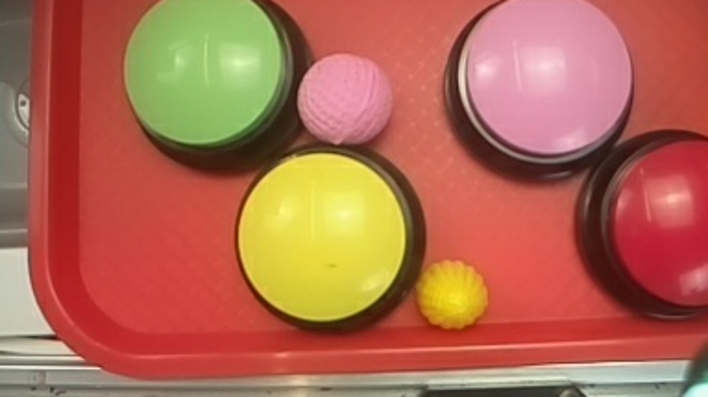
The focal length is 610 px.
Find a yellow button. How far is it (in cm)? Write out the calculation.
Position in the image: (324, 233)
Edges: (322, 152), (322, 322)
Apparent size = 322 - 152 = 170 px
Actual size ≈ 7.2 cm
Distance = focal length * actual size / apparent size = 610 * 7.2 / 170 = 25.8 cm
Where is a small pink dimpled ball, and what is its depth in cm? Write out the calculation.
Position in the image: (344, 98)
Edges: (298, 99), (392, 99)
Apparent size = 392 - 298 = 94 px
Actual size ≈ 4.0 cm
Distance = focal length * actual size / apparent size = 610 * 4.0 / 94 = 26.0 cm
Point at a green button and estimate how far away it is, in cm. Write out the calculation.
Position in the image: (209, 67)
Edges: (124, 80), (297, 61)
Apparent size = sqrt((297 - 124)^2 + (80 - 61)^2) = 174 px
Actual size ≈ 7.5 cm
Distance = focal length * actual size / apparent size = 610 * 7.5 / 174 = 26.3 cm
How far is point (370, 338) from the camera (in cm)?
27.9
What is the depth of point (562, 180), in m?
0.29
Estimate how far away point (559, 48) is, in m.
0.26
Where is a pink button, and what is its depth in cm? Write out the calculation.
Position in the image: (546, 76)
Edges: (461, 101), (630, 59)
Apparent size = sqrt((630 - 461)^2 + (101 - 59)^2) = 174 px
Actual size ≈ 7.5 cm
Distance = focal length * actual size / apparent size = 610 * 7.5 / 174 = 26.3 cm
